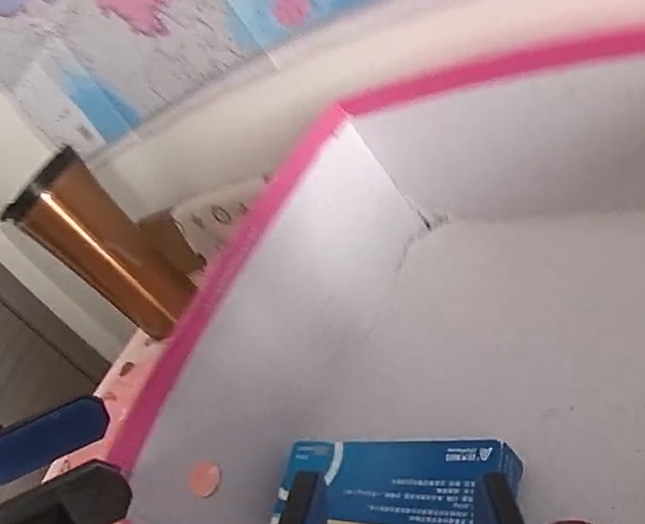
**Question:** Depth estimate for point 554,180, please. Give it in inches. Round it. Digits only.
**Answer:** 10

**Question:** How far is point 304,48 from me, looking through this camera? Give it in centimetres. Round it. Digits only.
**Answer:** 34

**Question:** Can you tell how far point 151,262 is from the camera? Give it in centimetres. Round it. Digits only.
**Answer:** 48

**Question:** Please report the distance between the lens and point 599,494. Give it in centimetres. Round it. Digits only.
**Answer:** 17

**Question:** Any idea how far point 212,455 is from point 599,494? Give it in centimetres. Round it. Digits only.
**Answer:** 17

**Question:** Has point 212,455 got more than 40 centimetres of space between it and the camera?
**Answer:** no

